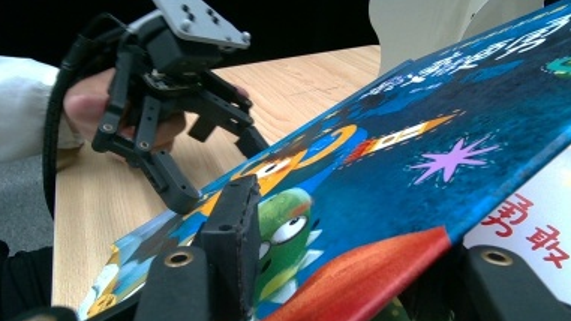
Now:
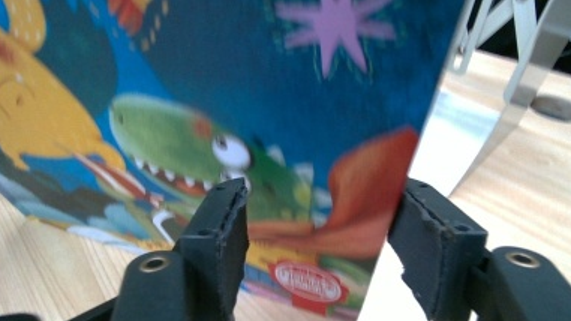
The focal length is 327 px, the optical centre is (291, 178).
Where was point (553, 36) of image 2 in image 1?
out of view
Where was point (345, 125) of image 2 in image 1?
moved
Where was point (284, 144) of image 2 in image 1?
moved
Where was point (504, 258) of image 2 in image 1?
on the gripper
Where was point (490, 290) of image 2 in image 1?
on the gripper
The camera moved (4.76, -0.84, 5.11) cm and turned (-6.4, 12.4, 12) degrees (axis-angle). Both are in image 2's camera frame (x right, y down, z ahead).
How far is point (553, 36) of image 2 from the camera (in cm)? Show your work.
Same point in image 1: out of view, so can't triangulate
Estimated depth: about 18.9 cm
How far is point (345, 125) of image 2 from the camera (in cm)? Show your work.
Same point in image 1: it moved, so can't triangulate
Estimated depth: about 8.0 cm
